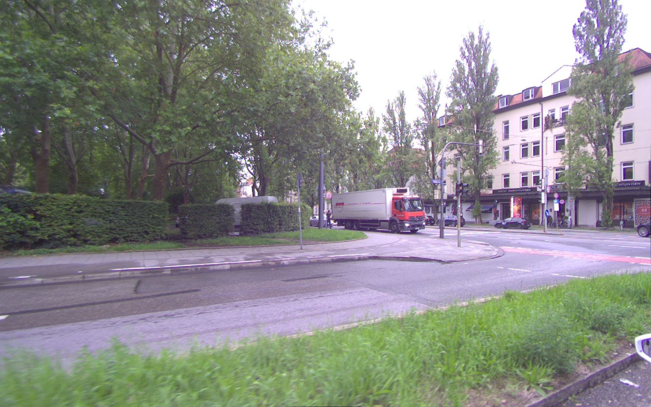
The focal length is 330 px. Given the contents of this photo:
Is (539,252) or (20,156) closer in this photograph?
(539,252)

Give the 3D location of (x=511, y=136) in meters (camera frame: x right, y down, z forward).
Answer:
(29.19, -10.57, 52.98)

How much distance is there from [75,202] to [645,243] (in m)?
24.8

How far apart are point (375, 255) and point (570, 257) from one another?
6487 millimetres

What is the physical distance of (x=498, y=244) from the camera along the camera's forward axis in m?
16.1

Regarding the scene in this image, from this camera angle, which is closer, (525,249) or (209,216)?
(525,249)

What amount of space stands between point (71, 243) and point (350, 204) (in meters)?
24.2

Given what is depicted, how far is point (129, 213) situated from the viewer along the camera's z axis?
12.5 metres

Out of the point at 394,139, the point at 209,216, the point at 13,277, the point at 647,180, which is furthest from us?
the point at 394,139

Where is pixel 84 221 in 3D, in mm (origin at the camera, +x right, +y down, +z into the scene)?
(-8164, 498, 11192)

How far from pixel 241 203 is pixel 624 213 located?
48512 millimetres

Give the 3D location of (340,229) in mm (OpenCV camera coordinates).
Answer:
(732, 1367, 20223)

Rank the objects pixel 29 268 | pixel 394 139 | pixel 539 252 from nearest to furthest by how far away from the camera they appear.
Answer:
pixel 29 268 → pixel 539 252 → pixel 394 139

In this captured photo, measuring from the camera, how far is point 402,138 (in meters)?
63.8

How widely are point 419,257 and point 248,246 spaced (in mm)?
6262

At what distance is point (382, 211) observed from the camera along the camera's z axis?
28.6m

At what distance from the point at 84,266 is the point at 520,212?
5702cm

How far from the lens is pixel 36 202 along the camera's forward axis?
10314 mm

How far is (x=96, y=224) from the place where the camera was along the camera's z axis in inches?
453

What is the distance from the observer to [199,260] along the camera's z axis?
9.57 m

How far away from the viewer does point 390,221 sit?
27.9 meters

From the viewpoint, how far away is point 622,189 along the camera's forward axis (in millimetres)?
39630

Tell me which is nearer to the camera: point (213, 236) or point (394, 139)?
point (213, 236)
